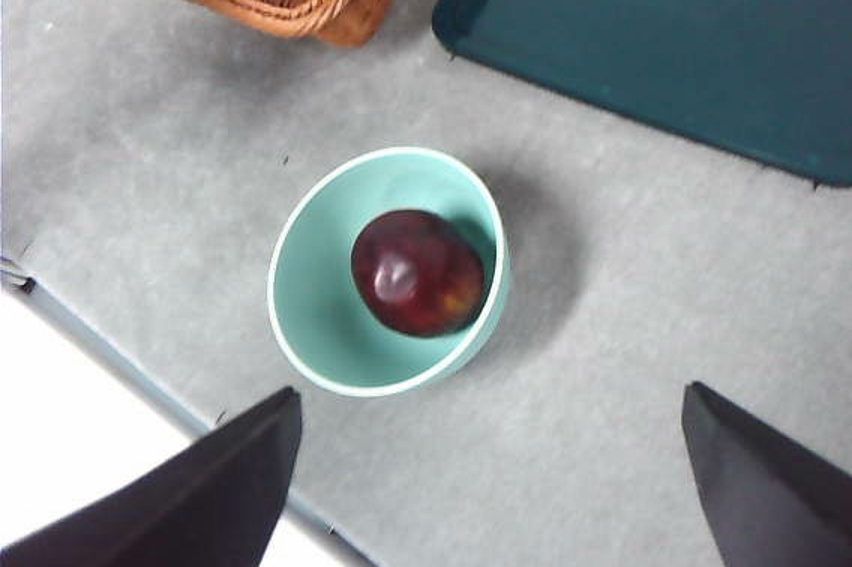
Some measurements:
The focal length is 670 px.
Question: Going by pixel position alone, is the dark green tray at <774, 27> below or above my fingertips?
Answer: above

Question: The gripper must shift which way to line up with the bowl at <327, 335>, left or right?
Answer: left

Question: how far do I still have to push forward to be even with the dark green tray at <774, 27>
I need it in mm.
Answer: 253

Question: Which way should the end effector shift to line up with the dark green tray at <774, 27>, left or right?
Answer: right

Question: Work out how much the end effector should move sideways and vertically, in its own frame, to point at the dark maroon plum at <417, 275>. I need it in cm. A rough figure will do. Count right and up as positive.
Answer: [-3, -5]

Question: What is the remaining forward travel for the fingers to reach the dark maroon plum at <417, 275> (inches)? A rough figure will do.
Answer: 7

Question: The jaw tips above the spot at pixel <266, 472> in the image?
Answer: yes

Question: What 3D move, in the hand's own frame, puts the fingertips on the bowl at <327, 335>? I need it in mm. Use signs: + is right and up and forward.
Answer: [-80, -88, 185]

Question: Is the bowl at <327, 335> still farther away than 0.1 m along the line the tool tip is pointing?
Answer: yes

